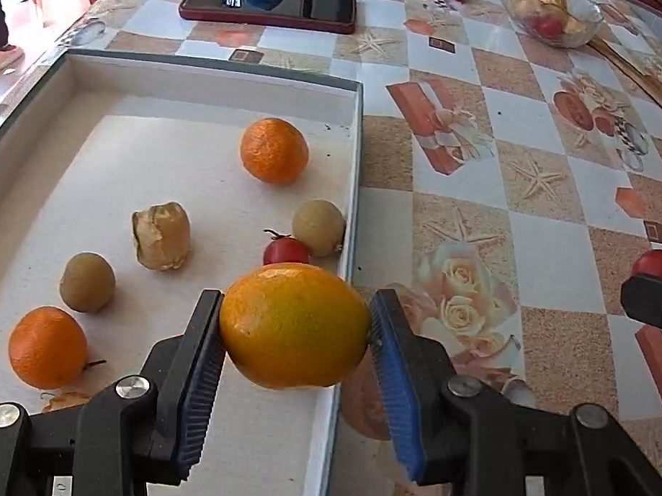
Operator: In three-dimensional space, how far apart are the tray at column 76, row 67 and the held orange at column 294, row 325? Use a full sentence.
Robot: Measured point to point, the tray and the held orange are 26.6 cm apart.
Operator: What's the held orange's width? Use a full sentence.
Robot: The estimated width of the held orange is 3.6 cm.
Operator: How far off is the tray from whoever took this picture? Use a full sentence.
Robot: The camera is separated from the tray by 27.7 cm.
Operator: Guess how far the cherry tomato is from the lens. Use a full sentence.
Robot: Relative to the camera, the cherry tomato sits at a depth of 19.9 cm.
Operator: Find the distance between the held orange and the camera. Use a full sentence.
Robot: The distance between the lens and the held orange is 9.6 cm.
